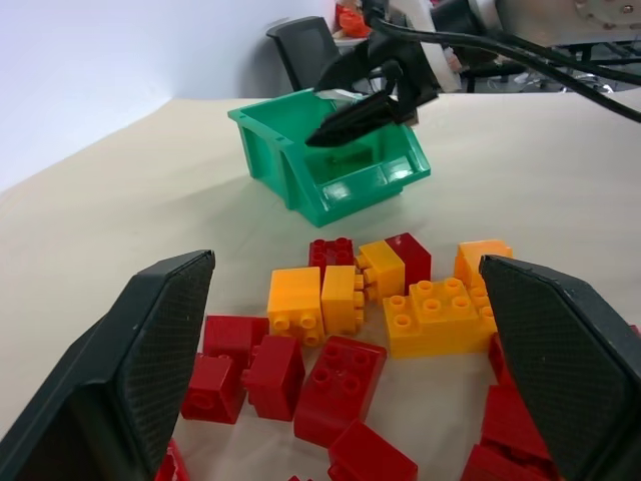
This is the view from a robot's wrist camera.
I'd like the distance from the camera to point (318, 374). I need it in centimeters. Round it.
19 cm.
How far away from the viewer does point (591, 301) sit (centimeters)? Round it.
7 cm.
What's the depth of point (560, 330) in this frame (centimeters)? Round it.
7 cm.
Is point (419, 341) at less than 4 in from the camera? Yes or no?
No.
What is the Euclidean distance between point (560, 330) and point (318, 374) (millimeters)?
141 mm.
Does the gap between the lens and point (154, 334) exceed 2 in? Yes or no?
Yes.
